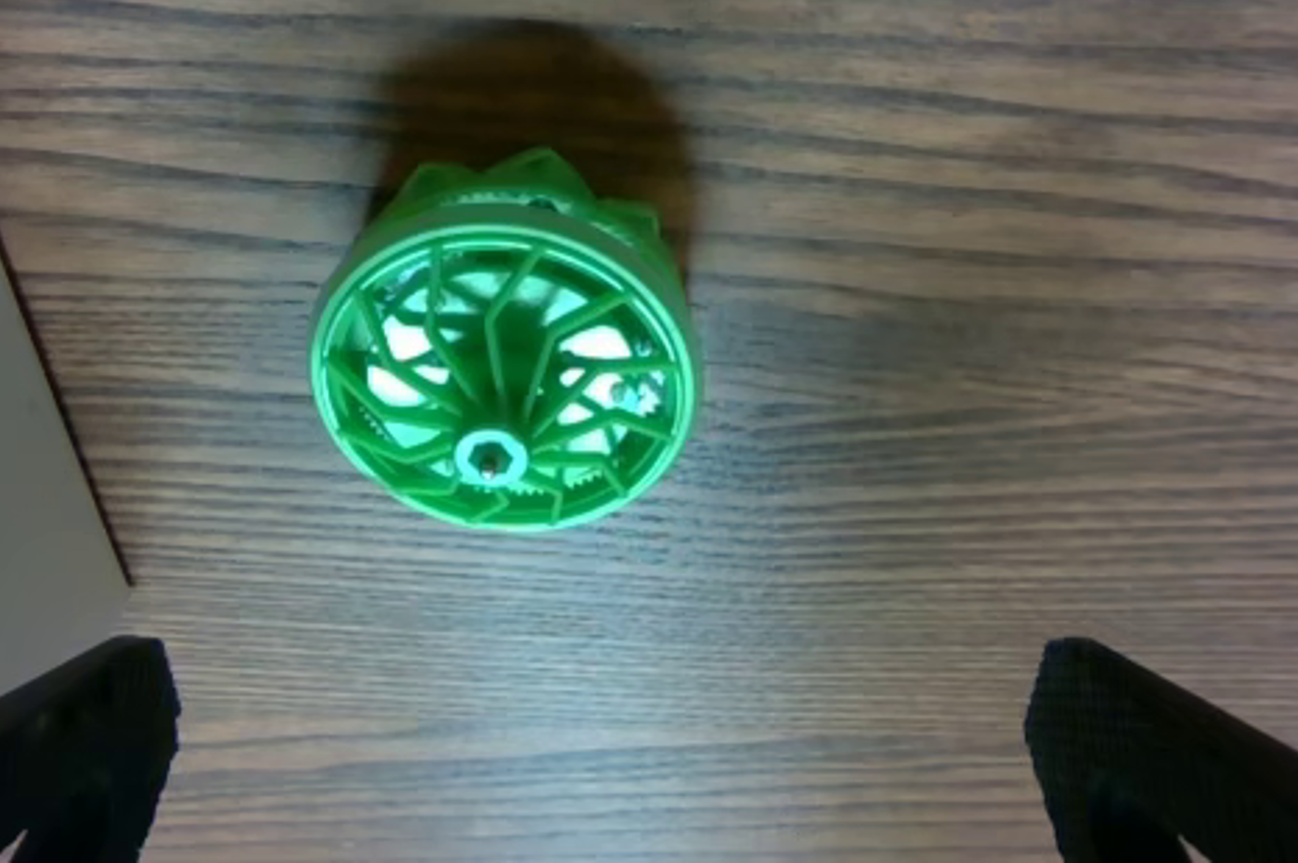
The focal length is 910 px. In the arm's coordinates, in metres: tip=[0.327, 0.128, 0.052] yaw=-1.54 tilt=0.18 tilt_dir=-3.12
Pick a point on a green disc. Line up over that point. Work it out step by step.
Green disc: at (505, 360)
Going straight down, the gripper lands at: (589, 478)
Offset right in the picture ≈ -0.010 m
Offset up in the picture ≈ 0.019 m
Picture right, in the arm's axes = (cos(yaw), sin(yaw)) = (cos(-1.54), sin(-1.54)) = (0.031, -1.000)
Picture up, in the arm's axes = (-sin(yaw), cos(yaw)) = (1.000, 0.031)
Move = offset right × picture right + offset up × picture up = -0.010 × (0.031, -1.000) + 0.019 × (1.000, 0.031) = (0.019, 0.011) m
New position = tip + move = (0.327, 0.128) + (0.019, 0.011) = (0.346, 0.139) m
Length of the move = √(0.019² + 0.011²) = 0.022 m
Lined up already (within 0.02 m)? 0.022 ≥ 0.02, so no
